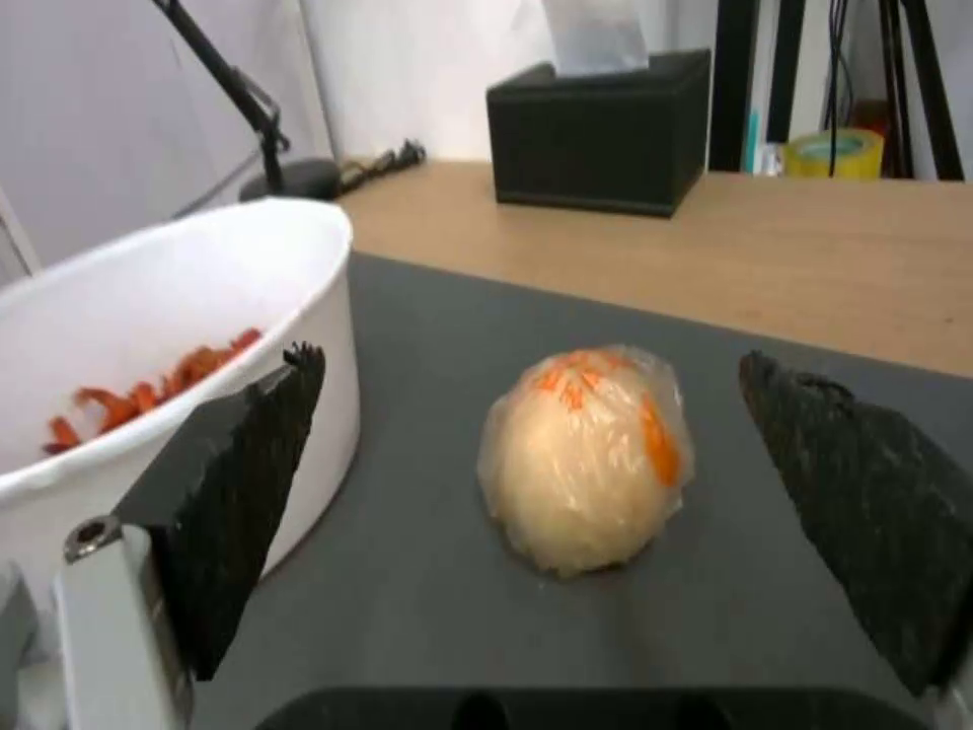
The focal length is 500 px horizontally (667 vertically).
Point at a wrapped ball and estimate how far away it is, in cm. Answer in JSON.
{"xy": [589, 471], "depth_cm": 19.8}
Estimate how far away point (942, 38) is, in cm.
192.7
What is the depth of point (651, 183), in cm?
46.7
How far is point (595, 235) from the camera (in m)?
0.466
